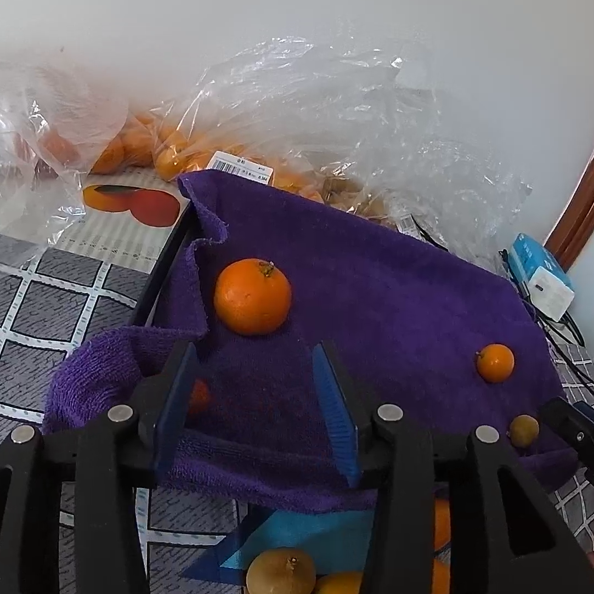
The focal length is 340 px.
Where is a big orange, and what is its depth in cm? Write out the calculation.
Pixel: (253, 297)
Edges: (213, 297), (292, 297)
Size in pixels = 292 - 213 = 79 px
Real size ~ 4.1 cm
Depth = focal length * real size / size in pixels = 340 * 4.1 / 79 = 17.6 cm
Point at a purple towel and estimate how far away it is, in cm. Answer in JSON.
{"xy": [397, 277], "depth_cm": 27.8}
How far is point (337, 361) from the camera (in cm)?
10.1
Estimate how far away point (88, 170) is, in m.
0.19
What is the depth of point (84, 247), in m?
0.20
